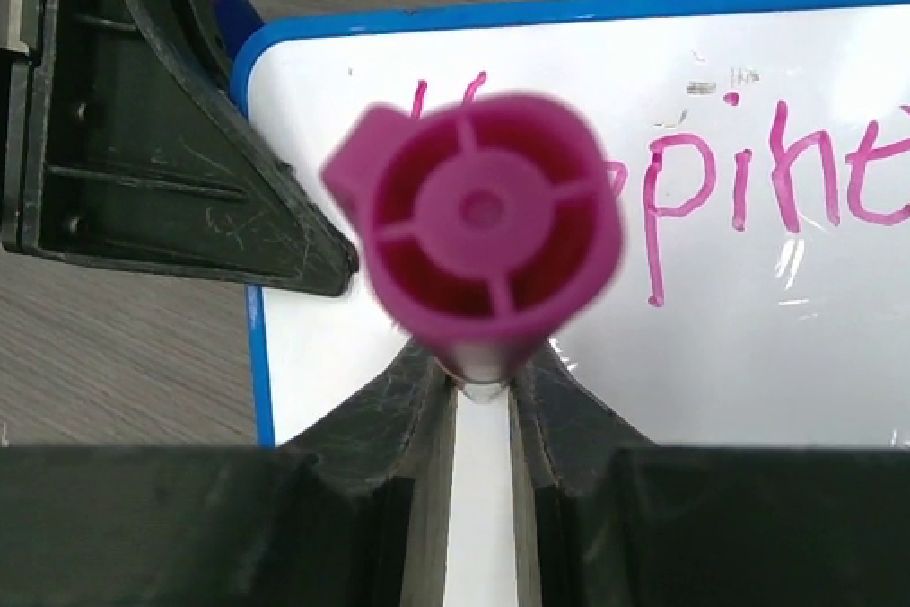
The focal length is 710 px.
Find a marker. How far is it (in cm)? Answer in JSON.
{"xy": [481, 209], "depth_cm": 5.6}
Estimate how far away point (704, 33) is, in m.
0.162
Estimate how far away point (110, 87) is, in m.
0.183
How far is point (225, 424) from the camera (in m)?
0.308
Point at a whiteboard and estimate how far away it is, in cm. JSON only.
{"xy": [853, 284], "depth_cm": 16.0}
